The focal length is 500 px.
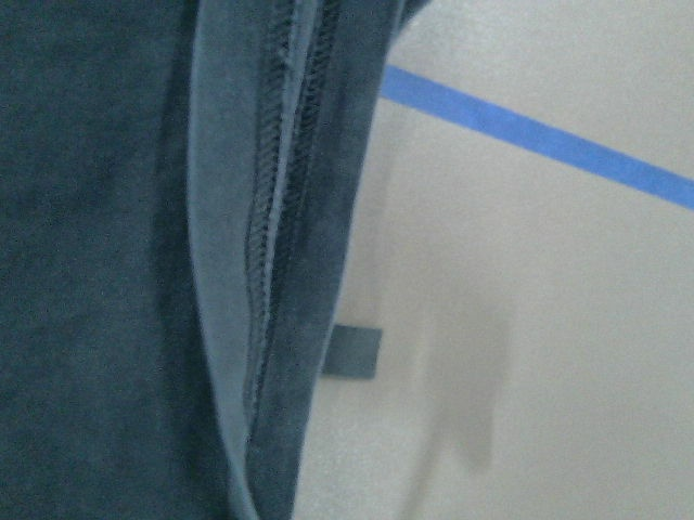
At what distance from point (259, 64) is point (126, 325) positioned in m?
0.08

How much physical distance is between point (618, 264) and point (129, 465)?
0.545 feet

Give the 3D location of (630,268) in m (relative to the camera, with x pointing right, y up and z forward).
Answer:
(0.099, -0.003, 0.175)

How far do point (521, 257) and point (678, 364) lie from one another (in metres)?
0.08

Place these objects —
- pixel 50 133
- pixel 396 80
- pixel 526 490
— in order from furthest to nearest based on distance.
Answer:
pixel 526 490 > pixel 396 80 > pixel 50 133

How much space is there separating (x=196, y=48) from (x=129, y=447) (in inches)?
4.18

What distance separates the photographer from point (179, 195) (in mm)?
132

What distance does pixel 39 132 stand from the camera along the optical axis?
124 millimetres

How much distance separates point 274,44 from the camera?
13.2 cm

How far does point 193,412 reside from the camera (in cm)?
13.5

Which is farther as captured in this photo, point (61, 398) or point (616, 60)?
point (616, 60)

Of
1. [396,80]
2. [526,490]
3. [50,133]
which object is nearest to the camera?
[50,133]

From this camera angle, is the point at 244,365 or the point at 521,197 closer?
the point at 244,365

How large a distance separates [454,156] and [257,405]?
95 mm

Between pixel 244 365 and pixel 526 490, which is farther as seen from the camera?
pixel 526 490

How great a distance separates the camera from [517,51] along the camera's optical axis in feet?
0.52

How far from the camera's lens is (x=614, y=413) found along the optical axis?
17.8cm

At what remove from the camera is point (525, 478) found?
171mm

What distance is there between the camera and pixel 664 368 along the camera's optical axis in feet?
0.60

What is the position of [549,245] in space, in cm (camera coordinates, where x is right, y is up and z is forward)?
(6.7, 0.4, 16.7)

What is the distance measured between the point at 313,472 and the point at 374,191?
0.288ft

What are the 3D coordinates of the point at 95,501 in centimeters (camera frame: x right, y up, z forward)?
(-6.7, -6.4, 13.2)

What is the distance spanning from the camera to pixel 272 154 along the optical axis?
134 mm
